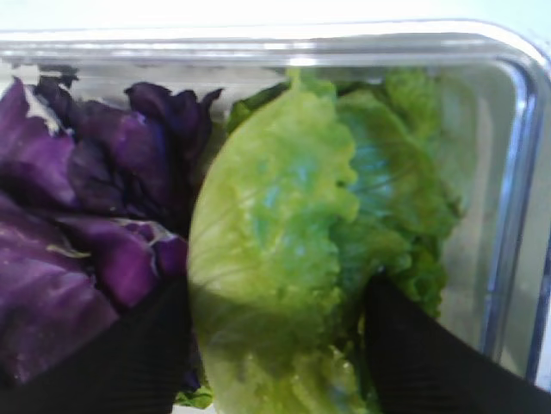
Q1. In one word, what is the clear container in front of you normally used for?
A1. Storage

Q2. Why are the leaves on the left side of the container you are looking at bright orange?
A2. The leaves on the left side are purple, not orange.

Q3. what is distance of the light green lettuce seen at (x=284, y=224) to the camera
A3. Maybe 92 millimetres.

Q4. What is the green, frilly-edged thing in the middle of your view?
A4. It is a piece of lettuce.

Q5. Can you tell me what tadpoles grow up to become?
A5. Tadpoles grow up to become frogs or toads.

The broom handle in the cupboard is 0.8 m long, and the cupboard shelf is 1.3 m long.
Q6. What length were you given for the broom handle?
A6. The broom handle is 0.8 m long.

